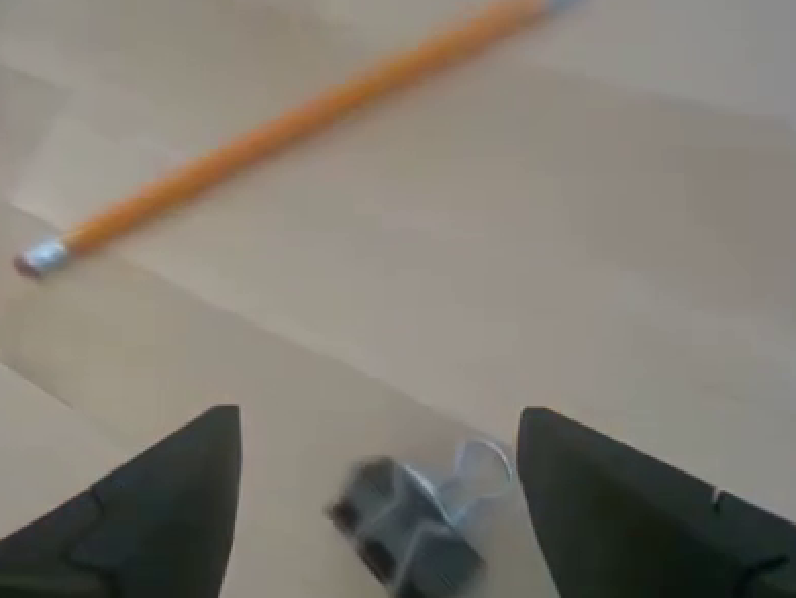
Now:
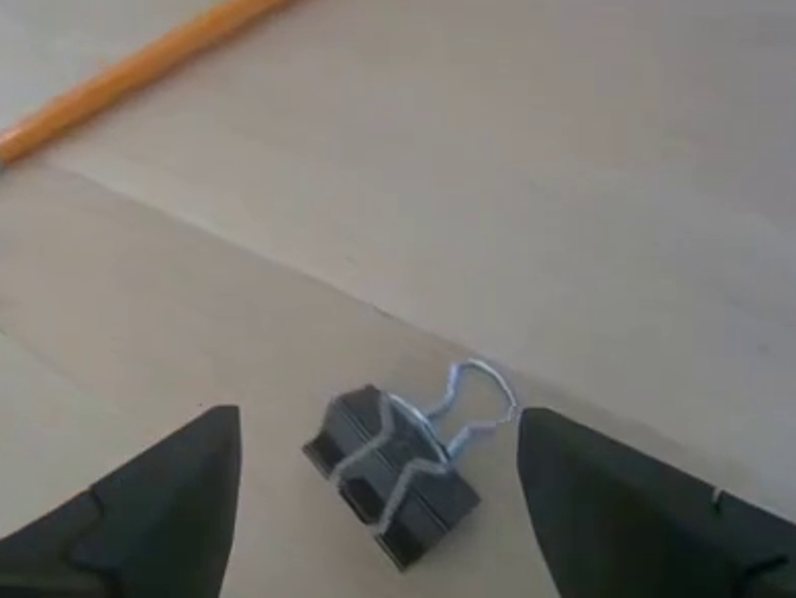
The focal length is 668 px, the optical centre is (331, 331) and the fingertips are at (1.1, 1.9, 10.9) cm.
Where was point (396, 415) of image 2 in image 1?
[408, 483]
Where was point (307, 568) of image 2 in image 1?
out of view
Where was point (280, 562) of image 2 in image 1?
out of view
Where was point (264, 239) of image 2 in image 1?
[299, 328]
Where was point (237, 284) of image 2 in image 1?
[274, 366]
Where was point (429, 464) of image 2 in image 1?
[437, 526]
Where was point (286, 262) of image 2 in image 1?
[318, 348]
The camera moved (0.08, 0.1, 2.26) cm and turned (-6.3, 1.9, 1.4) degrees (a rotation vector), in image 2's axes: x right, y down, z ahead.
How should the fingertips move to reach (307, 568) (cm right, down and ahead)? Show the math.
Match in image 1: out of view, so can't triangulate
Estimated depth: about 14.2 cm
Right of the camera = (x - centre x) * depth / focal length = (307 - 331) * 14.2 / 668 = -0.5 cm
Down from the camera = (y - centre y) * depth / focal length = (568 - 331) * 14.2 / 668 = 5.0 cm
From the fingertips = (right, down, depth) - fingertips = (-0.5, 5.0, 14.2) - (1.1, 1.9, 10.9) = (-1.6, 3.1, 3.3) cm
Between the fingers? no
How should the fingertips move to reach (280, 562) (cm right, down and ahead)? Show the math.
Match in image 1: out of view, so can't triangulate
Estimated depth: about 14.4 cm
Right of the camera = (x - centre x) * depth / focal length = (280 - 331) * 14.4 / 668 = -1.1 cm
Down from the camera = (y - centre y) * depth / focal length = (562 - 331) * 14.4 / 668 = 5.0 cm
From the fingertips = (right, down, depth) - fingertips = (-1.1, 5.0, 14.4) - (1.1, 1.9, 10.9) = (-2.2, 3.1, 3.5) cm
Between the fingers? no
